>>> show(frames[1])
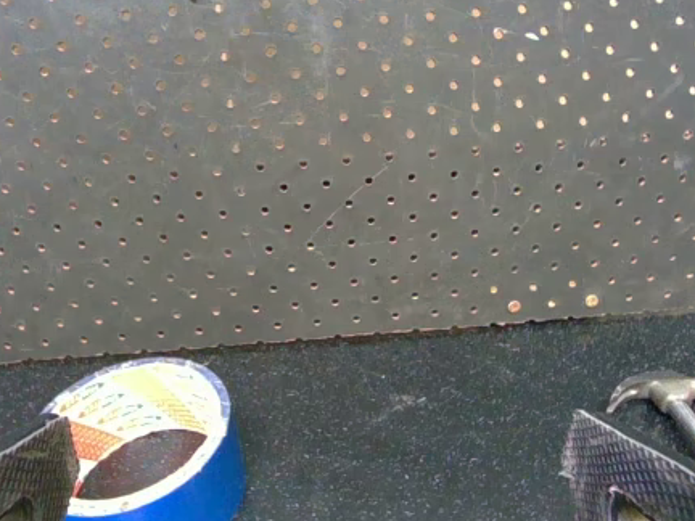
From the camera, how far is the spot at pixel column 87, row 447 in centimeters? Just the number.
26.4

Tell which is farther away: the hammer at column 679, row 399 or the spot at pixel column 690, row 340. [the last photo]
spot at pixel column 690, row 340

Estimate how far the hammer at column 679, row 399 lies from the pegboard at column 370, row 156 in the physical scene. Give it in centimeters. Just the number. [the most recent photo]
21.0

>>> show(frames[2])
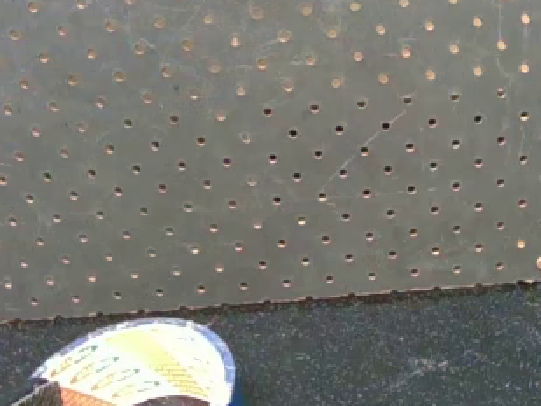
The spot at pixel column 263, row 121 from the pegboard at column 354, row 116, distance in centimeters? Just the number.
5.0

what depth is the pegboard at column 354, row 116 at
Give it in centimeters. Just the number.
31.2

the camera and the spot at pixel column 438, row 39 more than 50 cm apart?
No.

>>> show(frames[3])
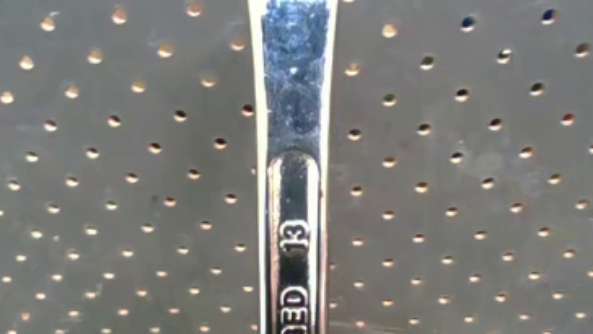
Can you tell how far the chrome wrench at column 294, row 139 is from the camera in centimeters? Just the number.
7.8

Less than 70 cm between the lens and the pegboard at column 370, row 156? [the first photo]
Yes.

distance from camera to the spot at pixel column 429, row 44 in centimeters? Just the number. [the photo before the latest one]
29.6

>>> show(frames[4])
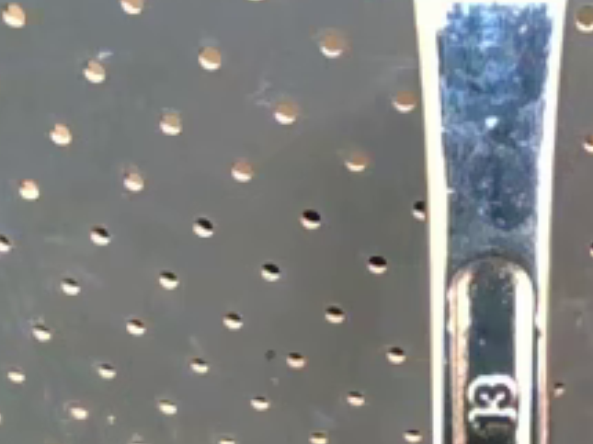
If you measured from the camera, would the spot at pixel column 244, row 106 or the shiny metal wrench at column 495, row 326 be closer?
shiny metal wrench at column 495, row 326

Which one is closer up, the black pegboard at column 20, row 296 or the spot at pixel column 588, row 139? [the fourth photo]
spot at pixel column 588, row 139

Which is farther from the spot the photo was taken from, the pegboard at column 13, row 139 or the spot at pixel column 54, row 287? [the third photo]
spot at pixel column 54, row 287

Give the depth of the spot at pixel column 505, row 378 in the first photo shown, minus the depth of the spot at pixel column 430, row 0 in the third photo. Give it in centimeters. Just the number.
14.2

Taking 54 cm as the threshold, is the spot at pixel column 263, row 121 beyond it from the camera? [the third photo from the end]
No.

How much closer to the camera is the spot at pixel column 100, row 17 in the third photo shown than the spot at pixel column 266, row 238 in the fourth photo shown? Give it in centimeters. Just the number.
3.4

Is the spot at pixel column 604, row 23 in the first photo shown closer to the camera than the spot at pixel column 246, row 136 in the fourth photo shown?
No.

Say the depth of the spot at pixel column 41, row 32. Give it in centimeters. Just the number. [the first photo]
28.1

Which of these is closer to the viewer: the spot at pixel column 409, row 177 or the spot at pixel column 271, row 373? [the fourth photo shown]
spot at pixel column 409, row 177

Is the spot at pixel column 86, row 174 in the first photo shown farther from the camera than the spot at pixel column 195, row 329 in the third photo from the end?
Yes.

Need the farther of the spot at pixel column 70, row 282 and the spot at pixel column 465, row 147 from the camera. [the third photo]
spot at pixel column 70, row 282

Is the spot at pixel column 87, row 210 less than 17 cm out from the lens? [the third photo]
No.

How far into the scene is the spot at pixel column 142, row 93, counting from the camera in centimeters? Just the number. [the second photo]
32.2

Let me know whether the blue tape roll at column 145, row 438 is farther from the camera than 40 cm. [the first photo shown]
No.

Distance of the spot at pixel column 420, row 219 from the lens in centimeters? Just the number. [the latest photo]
20.1

